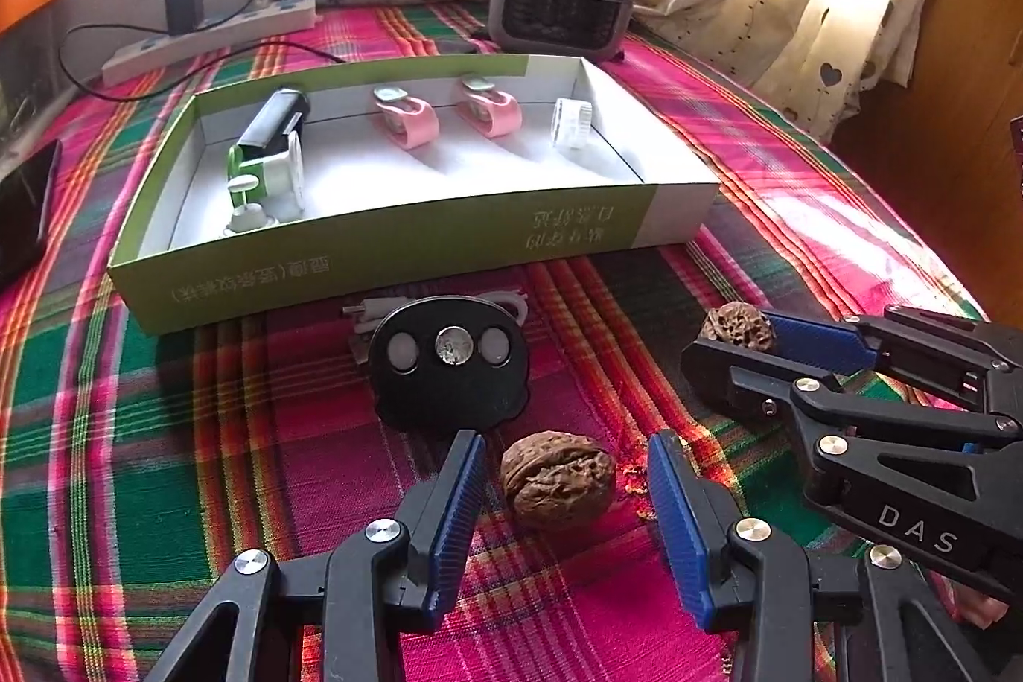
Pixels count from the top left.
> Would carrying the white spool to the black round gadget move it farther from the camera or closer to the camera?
closer
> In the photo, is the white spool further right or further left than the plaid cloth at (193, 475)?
right
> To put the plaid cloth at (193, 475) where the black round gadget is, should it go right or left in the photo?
right
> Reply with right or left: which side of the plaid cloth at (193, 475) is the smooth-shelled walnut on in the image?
right
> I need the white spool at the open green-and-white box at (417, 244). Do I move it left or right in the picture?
left
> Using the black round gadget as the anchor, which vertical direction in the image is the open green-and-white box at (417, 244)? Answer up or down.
up
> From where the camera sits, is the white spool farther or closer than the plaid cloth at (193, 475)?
farther
